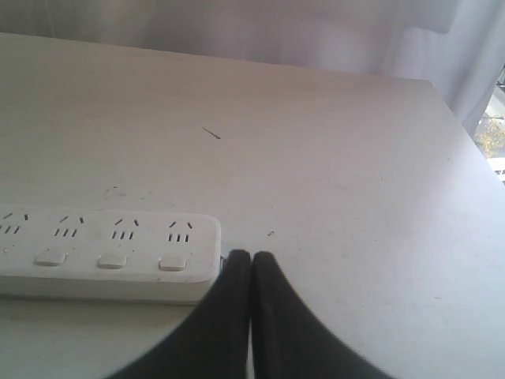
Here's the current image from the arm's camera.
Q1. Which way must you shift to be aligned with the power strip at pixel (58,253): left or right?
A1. My answer: left.

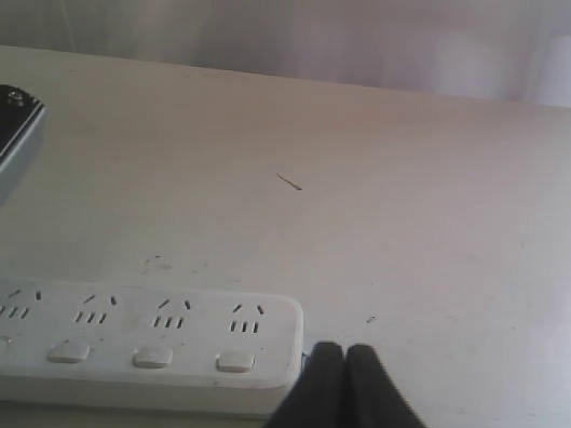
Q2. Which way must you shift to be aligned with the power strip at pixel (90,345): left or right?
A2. My answer: left.

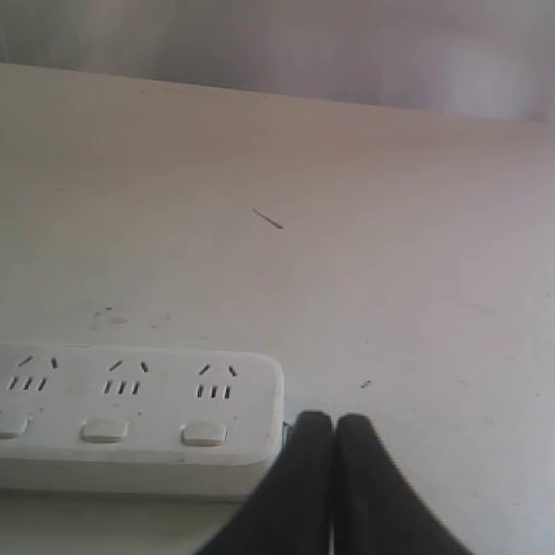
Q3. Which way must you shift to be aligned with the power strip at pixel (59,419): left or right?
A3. My answer: left.

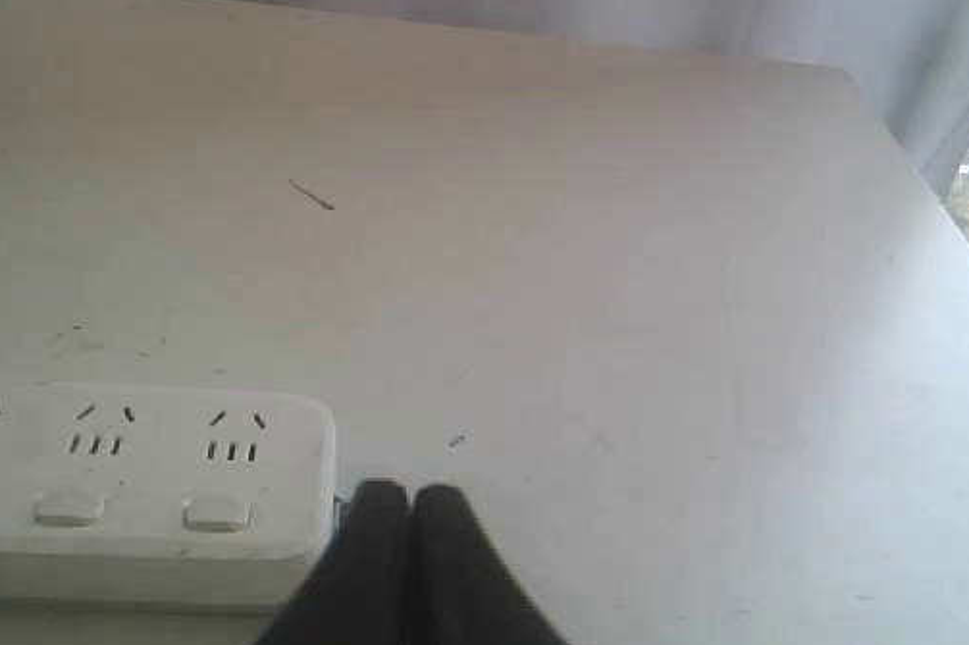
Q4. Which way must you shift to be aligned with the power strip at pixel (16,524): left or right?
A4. My answer: left.

